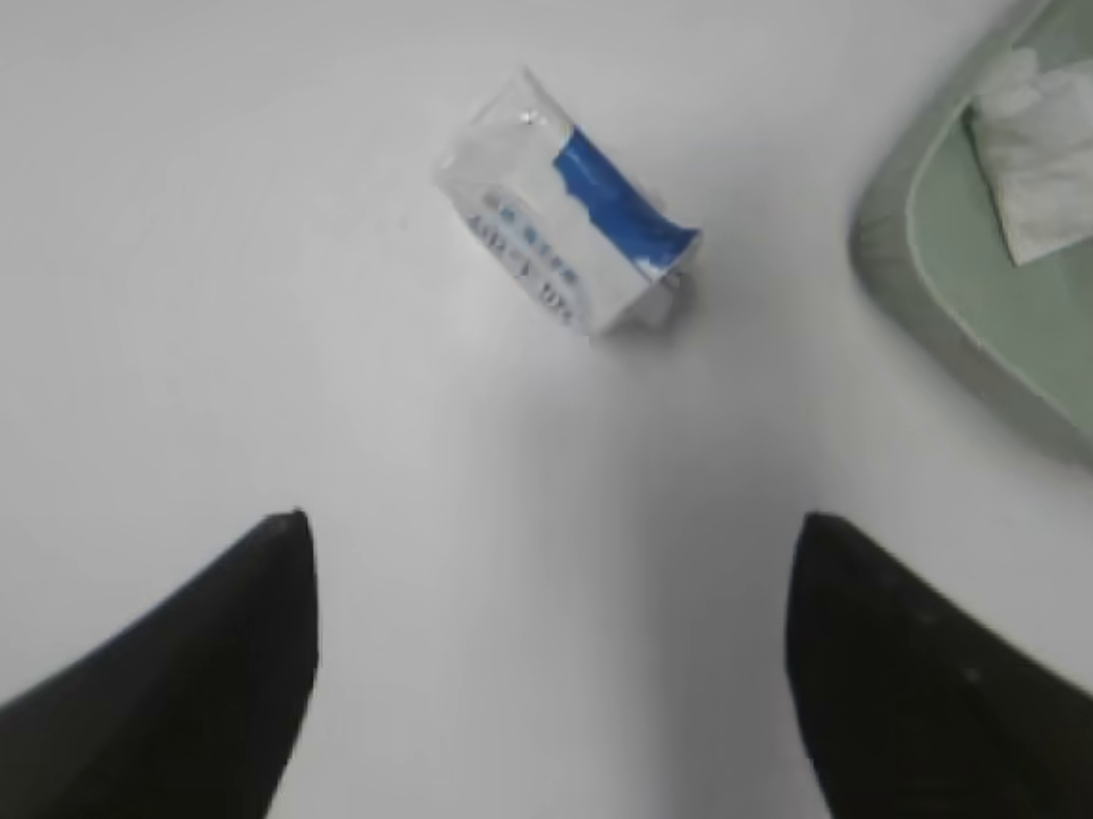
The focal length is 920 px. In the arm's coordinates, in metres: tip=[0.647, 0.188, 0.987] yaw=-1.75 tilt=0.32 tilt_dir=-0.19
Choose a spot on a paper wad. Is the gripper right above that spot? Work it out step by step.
Paper wad: at (1042, 178)
Spot straight below the gripper: (540, 406)
Gap right in the picture: about 0.164 m
Gap up in the picture: about 0.080 m
Picture right, in the arm's axes = (cos(yaw), sin(yaw)) = (cos(-1.75), sin(-1.75)) = (-0.178, -0.984)
Picture up, in the arm's axes = (-sin(yaw), cos(yaw)) = (0.984, -0.178)
Move = gap right * picture right + gap up * picture up = 0.164 * (-0.178, -0.984) + 0.080 * (0.984, -0.178) = (0.050, -0.176) m
Goal = tip + move = (0.647, 0.188) + (0.050, -0.176) = (0.697, 0.012) m
Distance to move = sqrt(0.050^2 + (-0.176)^2) = 0.183 m
Lined up (within 0.02 m)? 0.183 >= 0.02, so no
